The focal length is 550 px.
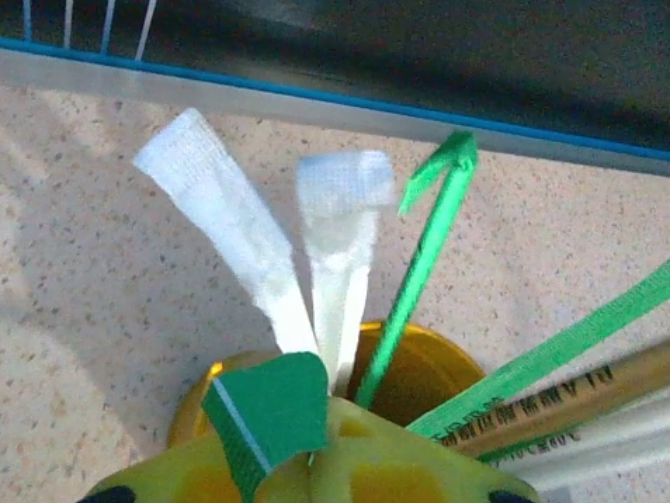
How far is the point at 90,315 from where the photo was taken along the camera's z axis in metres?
0.241

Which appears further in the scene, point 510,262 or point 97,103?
point 510,262

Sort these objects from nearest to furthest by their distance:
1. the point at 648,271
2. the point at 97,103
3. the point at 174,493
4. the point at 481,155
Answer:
the point at 174,493 → the point at 97,103 → the point at 481,155 → the point at 648,271

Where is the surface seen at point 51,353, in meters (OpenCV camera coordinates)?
(-0.122, 0.044, 0.229)

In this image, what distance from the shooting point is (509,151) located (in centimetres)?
40.8

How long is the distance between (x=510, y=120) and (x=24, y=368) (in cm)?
35.9

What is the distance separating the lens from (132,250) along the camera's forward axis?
256 millimetres

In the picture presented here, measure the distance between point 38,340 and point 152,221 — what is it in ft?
0.244

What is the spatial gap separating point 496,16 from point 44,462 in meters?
0.307

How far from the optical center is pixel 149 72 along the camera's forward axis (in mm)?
297

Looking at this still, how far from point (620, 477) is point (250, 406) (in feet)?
1.228

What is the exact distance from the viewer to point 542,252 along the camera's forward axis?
386mm

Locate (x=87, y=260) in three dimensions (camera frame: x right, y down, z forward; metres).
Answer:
(-0.114, 0.004, 0.246)

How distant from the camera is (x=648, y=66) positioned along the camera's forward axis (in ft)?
1.194

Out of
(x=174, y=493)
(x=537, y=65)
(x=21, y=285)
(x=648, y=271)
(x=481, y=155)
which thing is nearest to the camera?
(x=174, y=493)

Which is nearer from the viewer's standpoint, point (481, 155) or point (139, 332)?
point (139, 332)

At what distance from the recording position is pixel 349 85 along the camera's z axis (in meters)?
0.348

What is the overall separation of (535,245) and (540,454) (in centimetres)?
26.7

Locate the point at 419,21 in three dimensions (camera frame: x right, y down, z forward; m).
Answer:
(0.045, -0.124, 0.294)

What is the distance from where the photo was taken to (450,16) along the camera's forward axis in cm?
29.1

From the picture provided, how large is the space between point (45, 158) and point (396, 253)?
0.196 meters

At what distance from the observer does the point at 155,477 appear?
66 mm

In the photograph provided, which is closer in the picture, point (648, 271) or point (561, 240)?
point (561, 240)
